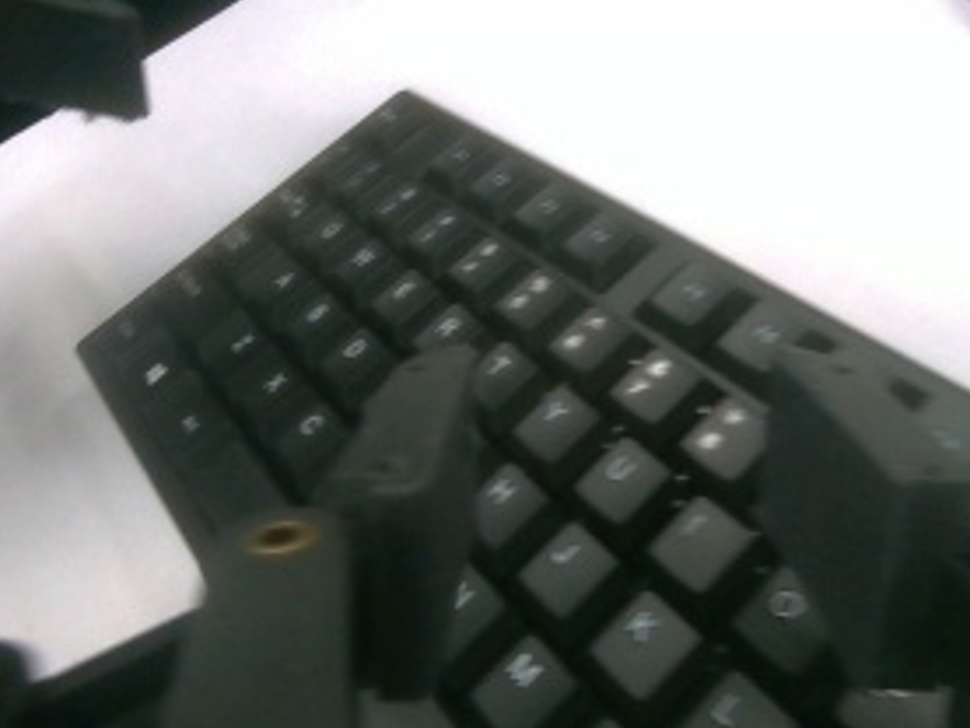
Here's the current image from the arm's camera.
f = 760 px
To grasp one of the keys, what opening width is needed, in centimeters?
Answer: 1.4 centimeters
What's the depth to the keys, in centimeters?
Answer: 13.9 centimeters
